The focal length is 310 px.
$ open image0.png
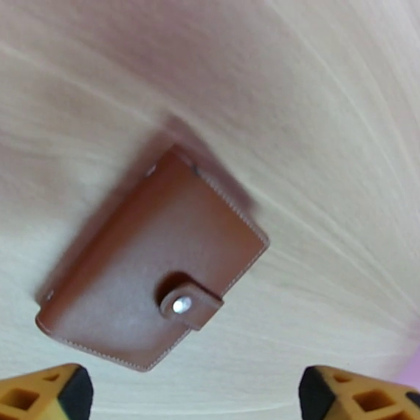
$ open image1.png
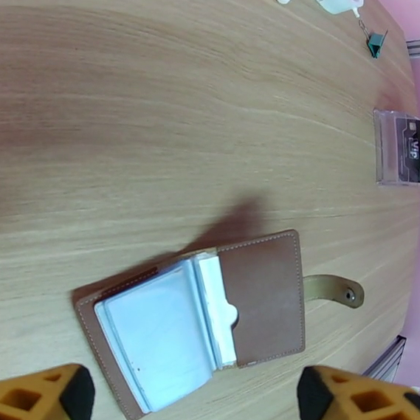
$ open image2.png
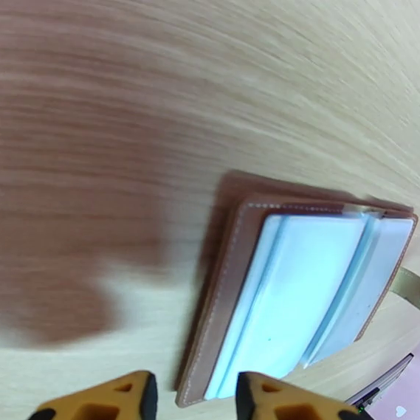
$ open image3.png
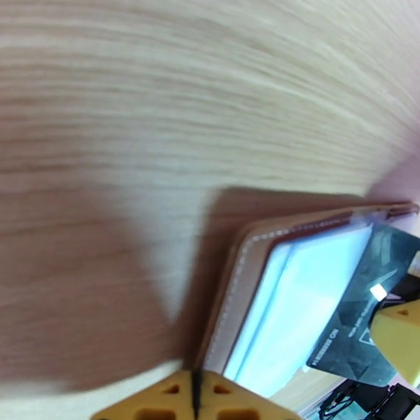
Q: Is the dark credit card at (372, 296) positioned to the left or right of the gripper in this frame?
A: Right
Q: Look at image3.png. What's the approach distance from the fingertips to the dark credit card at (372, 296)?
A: 3.4 centimeters
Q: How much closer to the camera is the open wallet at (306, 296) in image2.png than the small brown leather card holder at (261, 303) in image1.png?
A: 8.7 centimeters
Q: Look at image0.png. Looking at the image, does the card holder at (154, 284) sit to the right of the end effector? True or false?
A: False
